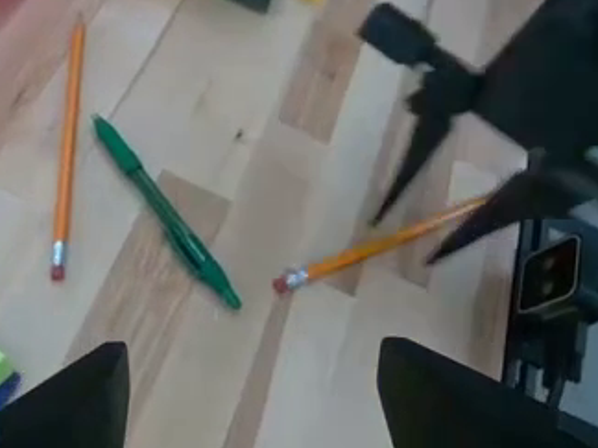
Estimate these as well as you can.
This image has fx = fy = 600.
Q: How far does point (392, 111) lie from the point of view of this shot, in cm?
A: 45.2 cm.
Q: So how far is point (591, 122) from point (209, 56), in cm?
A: 24.4 cm.
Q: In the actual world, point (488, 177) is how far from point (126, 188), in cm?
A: 25.7 cm.
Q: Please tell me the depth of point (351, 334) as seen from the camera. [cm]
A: 35.2 cm.
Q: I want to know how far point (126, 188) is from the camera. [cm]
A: 34.4 cm.
